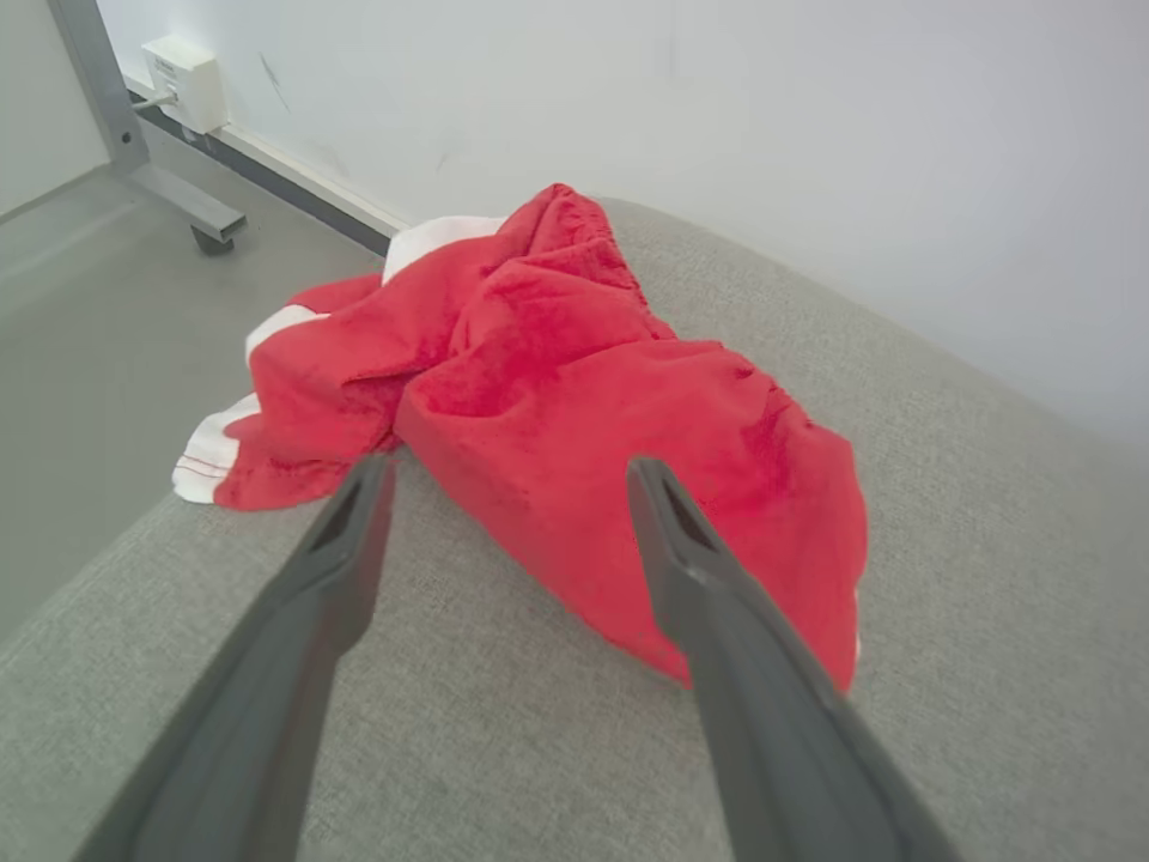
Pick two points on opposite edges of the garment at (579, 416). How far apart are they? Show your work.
Physical size ≈ 20.3 cm
Opposite edges: (281, 308), (866, 521)
Size in the image = √((866 - 281)² + (521 - 308)²) = 623 px
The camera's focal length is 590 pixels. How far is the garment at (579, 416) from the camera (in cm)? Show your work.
Distance = focal length × physical size / size in the image = 590 × 20.3 / 623 = 19.2 cm
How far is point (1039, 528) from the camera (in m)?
0.240
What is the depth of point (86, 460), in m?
0.587
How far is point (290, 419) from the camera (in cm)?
20.9
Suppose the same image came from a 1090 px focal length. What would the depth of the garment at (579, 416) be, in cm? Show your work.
Distance = focal length × physical size / size in the image = 1090 × 20.3 / 623 = 35.5 cm
